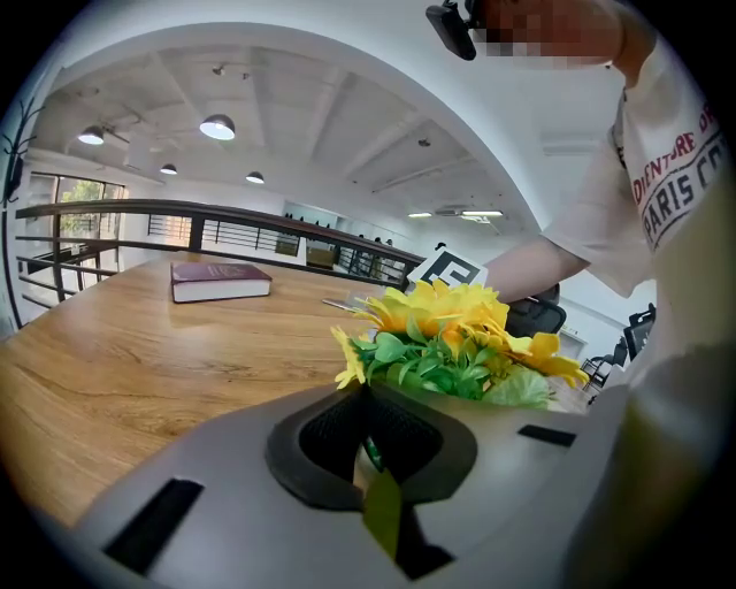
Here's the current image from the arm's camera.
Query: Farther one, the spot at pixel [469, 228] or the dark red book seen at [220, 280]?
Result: spot at pixel [469, 228]
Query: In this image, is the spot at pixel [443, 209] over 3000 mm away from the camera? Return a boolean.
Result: true
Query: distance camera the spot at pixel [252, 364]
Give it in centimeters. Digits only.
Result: 19.4
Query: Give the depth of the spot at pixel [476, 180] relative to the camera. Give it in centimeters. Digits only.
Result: 311.1
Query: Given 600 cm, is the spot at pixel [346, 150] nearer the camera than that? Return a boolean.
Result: true
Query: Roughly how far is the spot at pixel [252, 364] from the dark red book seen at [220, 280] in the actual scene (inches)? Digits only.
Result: 8.6
